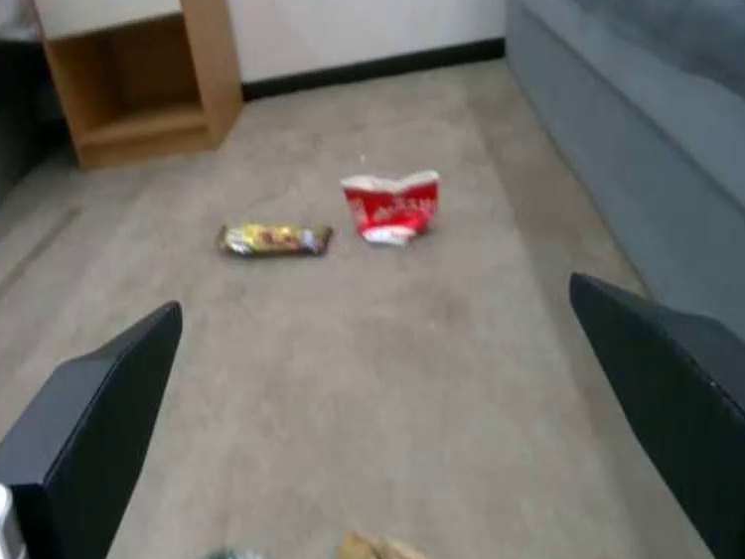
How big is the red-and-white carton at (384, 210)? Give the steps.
Real span ≈ 14.7 cm
Edges: (350, 212), (437, 207)
Span in pixels = √((437 - 350)² + (212 - 207)²) = 87 px
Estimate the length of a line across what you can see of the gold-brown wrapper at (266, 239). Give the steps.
Real span ≈ 20.3 cm
Edges: (220, 239), (330, 239)
Span in pixels = 330 - 220 = 110 px
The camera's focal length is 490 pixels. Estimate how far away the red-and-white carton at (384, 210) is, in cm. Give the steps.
Depth = focal length · real span / span in pixels = 490 · 14.7 / 87 = 82.8 cm
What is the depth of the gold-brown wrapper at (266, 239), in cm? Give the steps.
Depth = focal length · real span / span in pixels = 490 · 20.3 / 110 = 90.4 cm
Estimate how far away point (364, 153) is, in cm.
111.6
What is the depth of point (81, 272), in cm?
93.0
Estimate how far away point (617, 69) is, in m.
0.605
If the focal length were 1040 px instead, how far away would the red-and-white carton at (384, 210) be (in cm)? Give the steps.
Depth = focal length · real span / span in pixels = 1040 · 14.7 / 87 = 175.7 cm
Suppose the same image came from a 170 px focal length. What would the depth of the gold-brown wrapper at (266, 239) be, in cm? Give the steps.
Depth = focal length · real span / span in pixels = 170 · 20.3 / 110 = 31.4 cm
